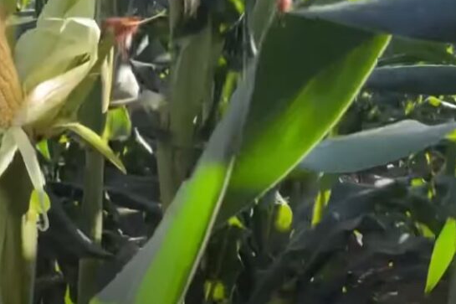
Find the distance between point (166, 128) and the camera. I need it in metres. -> ~1.91m
Estimate the distance from the camera to the broad green leaf @ (252, 146). I need it in metres. -> ~1.05m
Point (228, 149) from the broad green leaf @ (252, 146), distance in metres? -> ~0.03m
Quick one: depth of point (2, 48) in metres? -> ~1.24m
In terms of depth, which comes first from the camera: point (64, 65) or point (228, 149)? -> point (228, 149)
